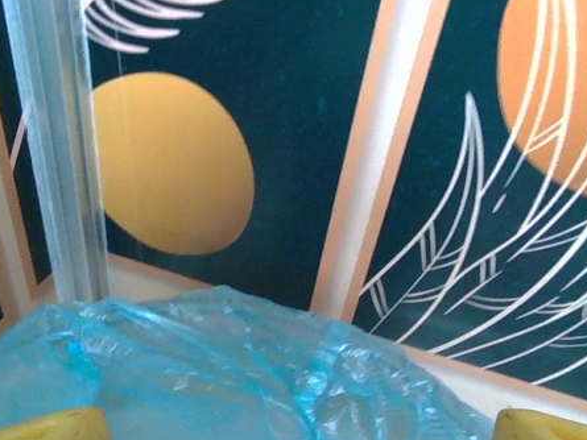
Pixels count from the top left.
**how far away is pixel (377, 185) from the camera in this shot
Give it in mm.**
Pixel (377, 185) sits about 409 millimeters away.

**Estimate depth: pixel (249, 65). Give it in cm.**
38.6 centimeters or so.

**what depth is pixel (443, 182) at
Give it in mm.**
That's 393 millimeters.

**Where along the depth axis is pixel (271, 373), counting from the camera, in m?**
About 0.263 meters.

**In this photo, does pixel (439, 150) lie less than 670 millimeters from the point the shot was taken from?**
Yes.

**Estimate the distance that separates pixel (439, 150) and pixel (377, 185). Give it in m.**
About 0.055 meters apart.

